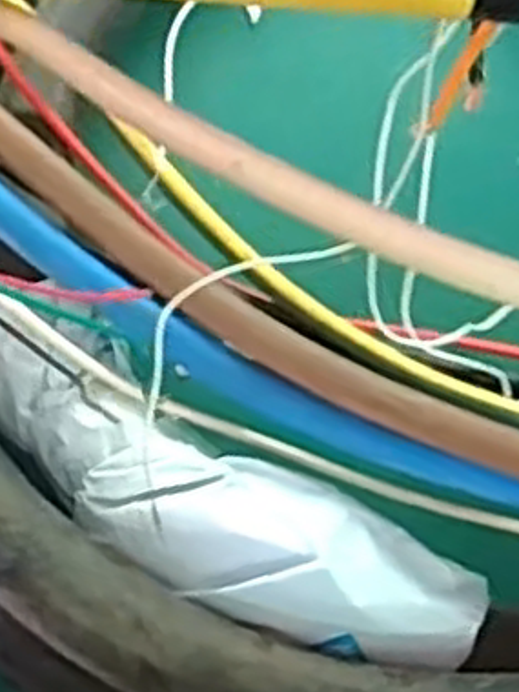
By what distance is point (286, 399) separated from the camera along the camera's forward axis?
17.76 inches

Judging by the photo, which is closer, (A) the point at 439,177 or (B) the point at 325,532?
(B) the point at 325,532

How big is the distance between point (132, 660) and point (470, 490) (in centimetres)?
13.6

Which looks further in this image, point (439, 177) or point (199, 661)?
point (439, 177)

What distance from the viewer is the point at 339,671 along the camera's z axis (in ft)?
1.377

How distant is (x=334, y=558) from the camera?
429 mm

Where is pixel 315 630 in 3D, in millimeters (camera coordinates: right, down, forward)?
(20, 102, 434)

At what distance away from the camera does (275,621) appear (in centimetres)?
43.4

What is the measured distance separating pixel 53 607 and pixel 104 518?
0.146 ft

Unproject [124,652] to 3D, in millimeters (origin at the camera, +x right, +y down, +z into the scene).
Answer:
(-46, 105, 409)

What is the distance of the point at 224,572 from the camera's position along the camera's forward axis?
43.3cm

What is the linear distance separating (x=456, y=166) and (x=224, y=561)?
0.233 metres

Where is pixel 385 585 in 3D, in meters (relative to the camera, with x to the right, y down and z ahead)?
(0.044, 0.085, 0.432)

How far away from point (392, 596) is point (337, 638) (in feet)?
0.084

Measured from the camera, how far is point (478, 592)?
0.451 meters

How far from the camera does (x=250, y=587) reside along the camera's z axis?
0.431 metres

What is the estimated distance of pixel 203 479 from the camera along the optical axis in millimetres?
446

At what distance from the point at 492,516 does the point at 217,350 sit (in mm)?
121

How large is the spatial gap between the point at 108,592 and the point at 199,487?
5.4 centimetres

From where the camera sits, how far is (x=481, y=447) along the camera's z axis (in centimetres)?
43.6
